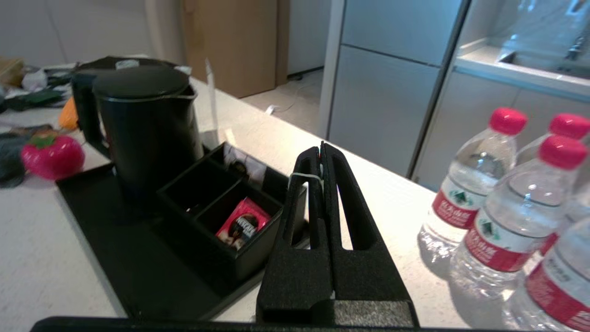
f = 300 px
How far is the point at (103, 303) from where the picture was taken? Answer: 336 millimeters.
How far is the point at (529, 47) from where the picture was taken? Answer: 1478 millimeters.
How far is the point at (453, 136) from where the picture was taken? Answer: 1438 millimeters.
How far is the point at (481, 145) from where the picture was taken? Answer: 330 millimeters.
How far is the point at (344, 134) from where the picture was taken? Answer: 1853 millimeters.
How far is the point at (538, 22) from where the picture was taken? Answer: 1425 millimeters.
